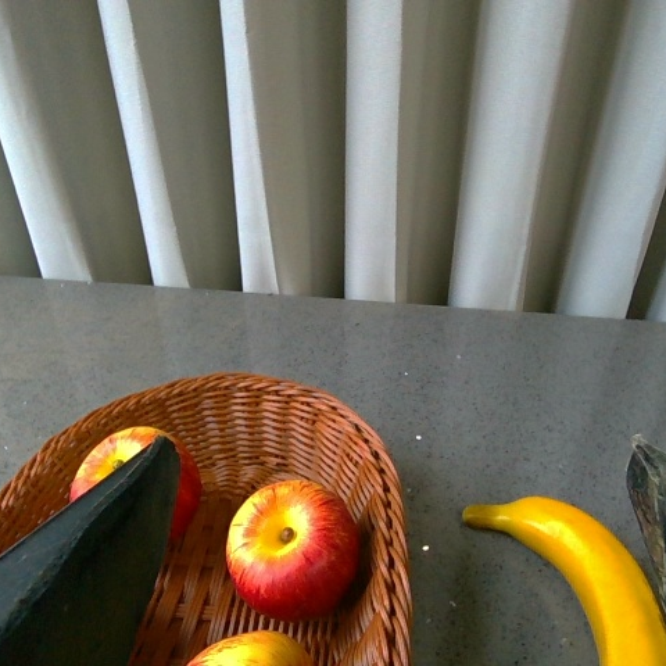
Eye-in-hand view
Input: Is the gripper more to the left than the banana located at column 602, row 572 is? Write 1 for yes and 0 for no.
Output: 1
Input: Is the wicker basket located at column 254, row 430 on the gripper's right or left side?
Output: Left, that's it.
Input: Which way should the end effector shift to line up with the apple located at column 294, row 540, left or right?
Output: Left, I think.
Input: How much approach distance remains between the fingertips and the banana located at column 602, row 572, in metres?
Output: 0.127 m in the pointing direction.
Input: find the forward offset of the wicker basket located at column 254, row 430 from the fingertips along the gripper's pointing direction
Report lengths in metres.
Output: Roughly 0.246 m.
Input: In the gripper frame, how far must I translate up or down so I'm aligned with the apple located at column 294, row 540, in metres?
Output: The TCP, moving up or down in the end effector's frame to center on the apple located at column 294, row 540, needs to go 0.159 m down.
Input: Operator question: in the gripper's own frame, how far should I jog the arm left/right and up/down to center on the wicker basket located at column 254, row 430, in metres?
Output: Move the gripper 0.078 m left and 0.194 m down.
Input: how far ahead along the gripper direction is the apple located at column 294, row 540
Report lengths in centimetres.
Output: Around 11.5 cm to go.
